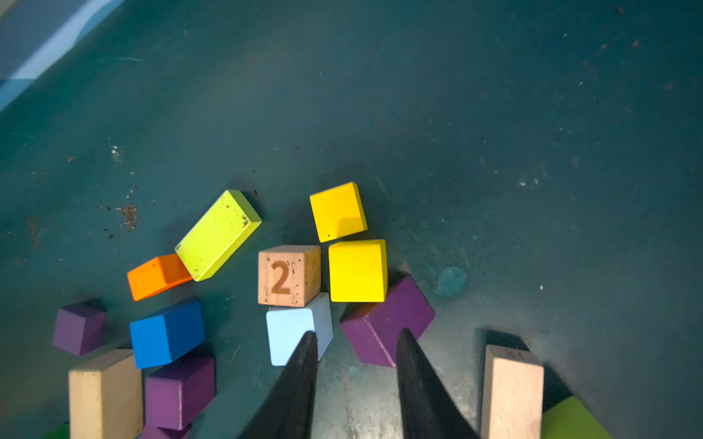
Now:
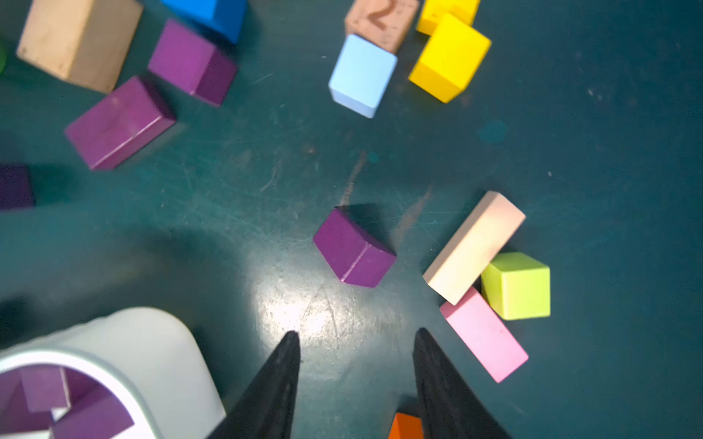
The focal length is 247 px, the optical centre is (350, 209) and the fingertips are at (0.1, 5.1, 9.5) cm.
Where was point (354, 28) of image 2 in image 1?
[267, 304]
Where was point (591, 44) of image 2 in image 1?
[487, 143]
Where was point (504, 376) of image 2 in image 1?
out of view
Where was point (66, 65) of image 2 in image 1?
out of view
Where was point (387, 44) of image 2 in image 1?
[298, 302]
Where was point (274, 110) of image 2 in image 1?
[255, 375]
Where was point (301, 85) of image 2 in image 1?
[265, 340]
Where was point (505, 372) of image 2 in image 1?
out of view
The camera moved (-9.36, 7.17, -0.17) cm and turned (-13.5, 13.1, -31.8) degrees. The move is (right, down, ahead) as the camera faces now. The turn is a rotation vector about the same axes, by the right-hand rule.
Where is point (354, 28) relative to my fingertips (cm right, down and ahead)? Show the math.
Same point in image 1: (267, 304)
Lens distortion: small
Corrected for the turn = (267, 304) rotated by (13.5, -13.1, 31.8) degrees = (178, 174)
Disparity in x = 178 - 354 = -176 px
Pixels from centre = 178 - 350 = -172 px
Depth = (focal length × move right - pixels from centre × move ahead) / disparity = (247 × (-9.36) - (-172) × (-0.17)) / (-176) = (-2311.92 - 29.24) / (-176) = -2341.16 / (-176) = 13.3 cm
Right of the camera ≈ 0.2 cm
Down from the camera ≈ -9.1 cm
Offset = (right, down, depth) - fingertips = (0.2, -9.1, 13.3) - (0.1, 5.1, 9.5) = (0.1, -14.2, 3.8) cm
Is that point where the fingertips would close? no
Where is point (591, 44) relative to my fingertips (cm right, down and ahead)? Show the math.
Same point in image 1: (487, 143)
Lens distortion: small
Corrected for the turn = (487, 143) rotated by (13.5, -13.1, 31.8) degrees = (456, 156)
Disparity in x = 456 - 591 = -135 px
Pixels from centre = 456 - 350 = 106 px
Depth = (focal length × move right - pixels from centre × move ahead) / disparity = (247 × (-9.36) - 106 × (-0.17)) / (-135) = (-2311.92 - (-18.02)) / (-135) = -2293.9 / (-135) = 17.0 cm
Right of the camera ≈ 16.7 cm
Down from the camera ≈ -10.6 cm
Offset = (right, down, depth) - fingertips = (16.7, -10.6, 17.0) - (0.1, 5.1, 9.5) = (16.6, -15.7, 7.5) cm
Is that point where the fingertips would close? no
